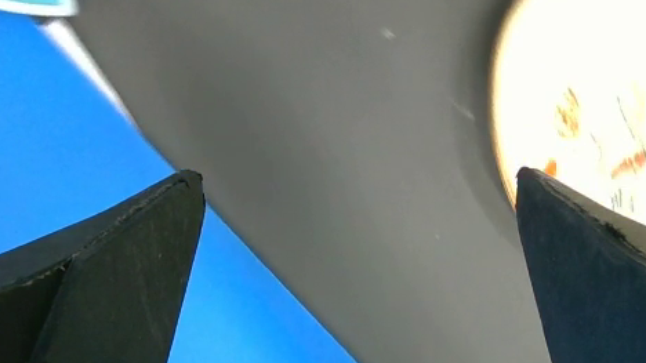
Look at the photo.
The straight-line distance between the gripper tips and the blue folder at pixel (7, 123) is 23 cm.
